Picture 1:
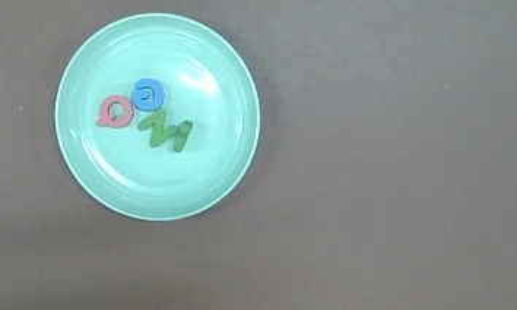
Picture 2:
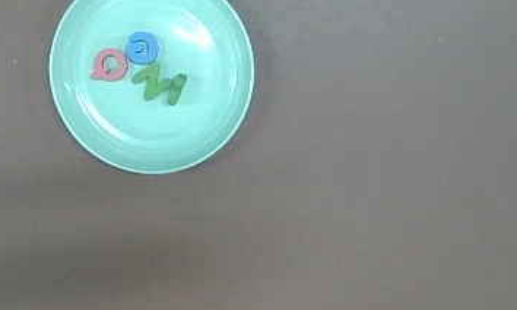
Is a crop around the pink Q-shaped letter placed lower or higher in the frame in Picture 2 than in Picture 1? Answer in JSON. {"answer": "higher"}
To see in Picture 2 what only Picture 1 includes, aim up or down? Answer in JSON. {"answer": "up"}
